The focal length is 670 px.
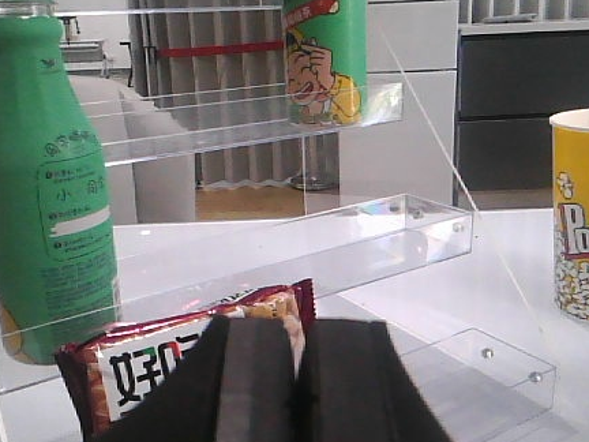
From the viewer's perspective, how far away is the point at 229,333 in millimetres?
109

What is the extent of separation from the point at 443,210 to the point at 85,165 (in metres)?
0.278

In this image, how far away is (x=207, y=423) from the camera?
84 millimetres

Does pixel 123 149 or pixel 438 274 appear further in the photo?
pixel 438 274

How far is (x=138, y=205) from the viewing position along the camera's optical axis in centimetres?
164.6

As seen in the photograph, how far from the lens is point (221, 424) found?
8.5 centimetres

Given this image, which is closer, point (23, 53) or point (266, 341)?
point (266, 341)

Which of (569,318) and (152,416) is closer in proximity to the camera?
(152,416)

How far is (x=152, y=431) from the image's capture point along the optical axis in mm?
81

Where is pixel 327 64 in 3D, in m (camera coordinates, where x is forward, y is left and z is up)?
(0.497, -0.025, 0.116)

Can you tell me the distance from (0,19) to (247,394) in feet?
0.949

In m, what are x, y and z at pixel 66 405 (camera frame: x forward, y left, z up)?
(0.512, 0.173, -0.140)

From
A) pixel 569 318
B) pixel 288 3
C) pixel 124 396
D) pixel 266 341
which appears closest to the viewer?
pixel 266 341

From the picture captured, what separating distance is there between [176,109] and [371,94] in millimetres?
156

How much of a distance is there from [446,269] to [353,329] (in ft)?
2.147

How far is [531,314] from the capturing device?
0.622 metres

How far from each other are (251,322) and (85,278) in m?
0.265

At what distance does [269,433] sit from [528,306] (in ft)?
1.962

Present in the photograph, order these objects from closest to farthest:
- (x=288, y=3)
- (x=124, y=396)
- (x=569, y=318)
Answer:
(x=124, y=396), (x=288, y=3), (x=569, y=318)

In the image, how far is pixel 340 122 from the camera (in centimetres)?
51.0

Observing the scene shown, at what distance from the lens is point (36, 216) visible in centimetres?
33.7

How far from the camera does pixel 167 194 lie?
1648mm

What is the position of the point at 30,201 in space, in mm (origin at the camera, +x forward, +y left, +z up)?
(334, 131, 10)
